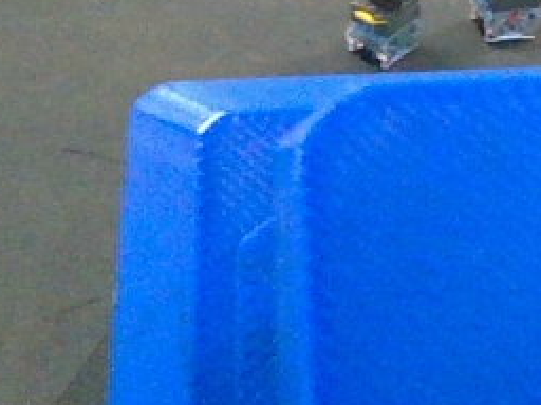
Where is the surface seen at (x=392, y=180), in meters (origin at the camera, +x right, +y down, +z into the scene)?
(0.009, -0.002, 0.066)

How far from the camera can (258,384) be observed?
0.064 meters

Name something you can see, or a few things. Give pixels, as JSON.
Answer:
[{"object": "blue plastic block", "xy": [474, 319]}]

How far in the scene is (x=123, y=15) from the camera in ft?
1.855

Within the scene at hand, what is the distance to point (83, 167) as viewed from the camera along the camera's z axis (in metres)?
0.464

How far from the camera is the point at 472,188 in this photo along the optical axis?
0.215 ft

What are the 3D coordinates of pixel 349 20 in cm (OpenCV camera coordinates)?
(5.2, -12.0, 55.1)

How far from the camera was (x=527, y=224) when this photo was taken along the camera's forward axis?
64mm

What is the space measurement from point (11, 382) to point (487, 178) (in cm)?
34.4

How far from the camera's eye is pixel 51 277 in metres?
0.413

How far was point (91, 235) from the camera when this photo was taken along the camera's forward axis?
0.429 metres

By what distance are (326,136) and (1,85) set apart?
484 mm

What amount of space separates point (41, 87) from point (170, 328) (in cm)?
47.1

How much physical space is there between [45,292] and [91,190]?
6.5cm

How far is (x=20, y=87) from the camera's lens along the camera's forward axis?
0.514m
